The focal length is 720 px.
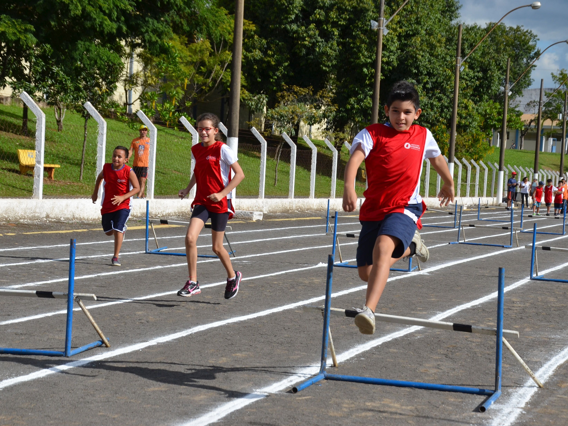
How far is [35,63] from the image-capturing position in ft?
75.5

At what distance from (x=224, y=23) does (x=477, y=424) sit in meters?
27.8

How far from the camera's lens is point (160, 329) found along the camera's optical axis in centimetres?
608

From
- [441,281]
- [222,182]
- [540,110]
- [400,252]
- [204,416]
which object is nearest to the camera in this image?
[204,416]

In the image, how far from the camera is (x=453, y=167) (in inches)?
1393

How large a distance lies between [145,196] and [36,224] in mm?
5325

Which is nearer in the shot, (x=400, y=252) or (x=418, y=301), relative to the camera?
(x=400, y=252)

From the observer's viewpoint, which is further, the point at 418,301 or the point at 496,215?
the point at 496,215

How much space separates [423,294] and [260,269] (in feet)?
8.55

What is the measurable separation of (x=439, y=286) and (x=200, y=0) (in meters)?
19.2

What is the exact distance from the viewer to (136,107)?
1808 inches

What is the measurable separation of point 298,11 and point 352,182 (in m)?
36.9

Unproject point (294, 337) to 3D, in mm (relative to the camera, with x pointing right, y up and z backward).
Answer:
(90, -1027, -5957)

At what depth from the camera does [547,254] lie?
1457 cm

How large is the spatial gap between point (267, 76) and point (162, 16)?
1799cm

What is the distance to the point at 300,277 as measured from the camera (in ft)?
31.3

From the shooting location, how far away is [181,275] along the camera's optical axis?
9287mm

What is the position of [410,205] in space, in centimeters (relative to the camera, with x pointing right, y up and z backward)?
(86, 5, -492)

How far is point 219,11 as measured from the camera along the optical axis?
2784cm

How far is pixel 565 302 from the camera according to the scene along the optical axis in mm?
8354

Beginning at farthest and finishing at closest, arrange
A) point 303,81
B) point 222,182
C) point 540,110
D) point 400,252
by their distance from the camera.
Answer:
point 540,110 > point 303,81 > point 222,182 > point 400,252

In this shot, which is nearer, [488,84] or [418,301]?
[418,301]

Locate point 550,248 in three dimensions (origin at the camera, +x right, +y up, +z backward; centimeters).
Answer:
(388, -51, -1049)
